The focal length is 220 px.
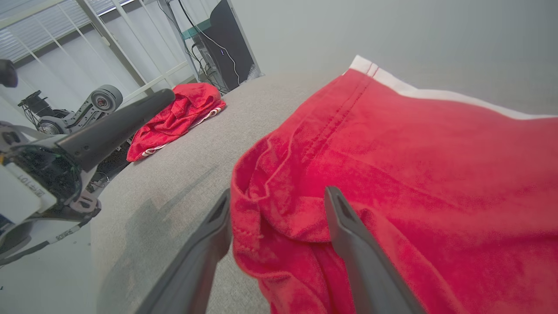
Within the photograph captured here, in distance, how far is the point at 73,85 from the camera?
1749 millimetres

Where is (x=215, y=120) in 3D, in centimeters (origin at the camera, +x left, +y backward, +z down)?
(11.2, -37.9, -9.1)

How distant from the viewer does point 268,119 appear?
0.290 metres

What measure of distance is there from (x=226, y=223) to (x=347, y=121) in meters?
0.087

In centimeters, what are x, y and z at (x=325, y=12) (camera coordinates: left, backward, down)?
(-13.3, -59.8, -44.9)

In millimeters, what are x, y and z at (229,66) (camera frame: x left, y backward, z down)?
(370, -1598, -782)

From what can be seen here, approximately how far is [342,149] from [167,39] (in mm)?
2675

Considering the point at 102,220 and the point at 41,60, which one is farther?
the point at 41,60

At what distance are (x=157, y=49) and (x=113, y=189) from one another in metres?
2.316

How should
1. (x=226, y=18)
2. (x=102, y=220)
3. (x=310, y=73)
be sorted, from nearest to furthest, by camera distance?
(x=102, y=220)
(x=310, y=73)
(x=226, y=18)

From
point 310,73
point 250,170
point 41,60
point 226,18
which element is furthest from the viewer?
point 41,60

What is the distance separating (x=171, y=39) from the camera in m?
2.144

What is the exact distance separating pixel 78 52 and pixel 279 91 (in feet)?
7.594

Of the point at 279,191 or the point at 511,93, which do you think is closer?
the point at 279,191

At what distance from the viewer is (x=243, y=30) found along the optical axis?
86.8 cm

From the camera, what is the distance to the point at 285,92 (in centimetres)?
35.2

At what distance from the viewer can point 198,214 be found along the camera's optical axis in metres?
0.207

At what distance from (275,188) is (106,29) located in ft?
8.414

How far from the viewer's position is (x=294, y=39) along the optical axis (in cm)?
73.6

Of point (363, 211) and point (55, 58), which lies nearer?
point (363, 211)

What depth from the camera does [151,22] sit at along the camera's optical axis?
2.009 meters

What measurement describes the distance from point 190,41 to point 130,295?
1783 millimetres

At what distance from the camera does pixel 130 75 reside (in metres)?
2.015
